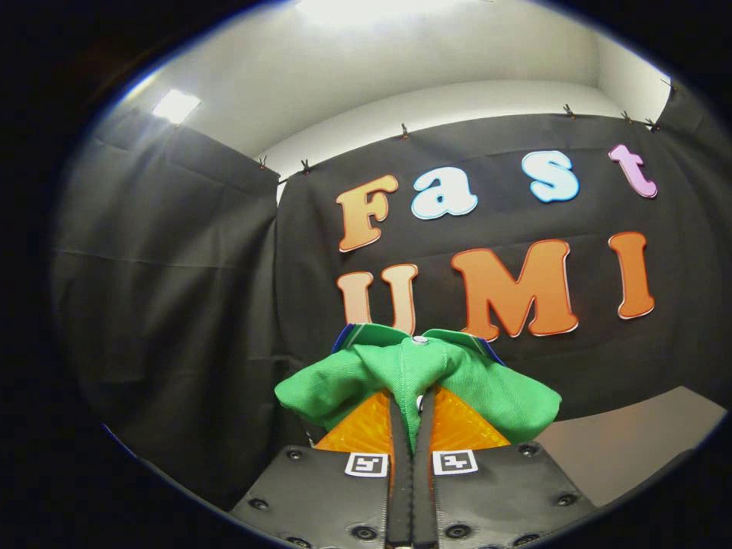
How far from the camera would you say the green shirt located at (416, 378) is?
approx. 12.1 cm
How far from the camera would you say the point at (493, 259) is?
approx. 68.5 cm
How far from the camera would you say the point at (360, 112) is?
approx. 199.6 cm
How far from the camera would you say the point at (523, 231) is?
approx. 65.4 cm
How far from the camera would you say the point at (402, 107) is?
approx. 171.6 cm
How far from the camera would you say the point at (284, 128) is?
approx. 243.2 cm
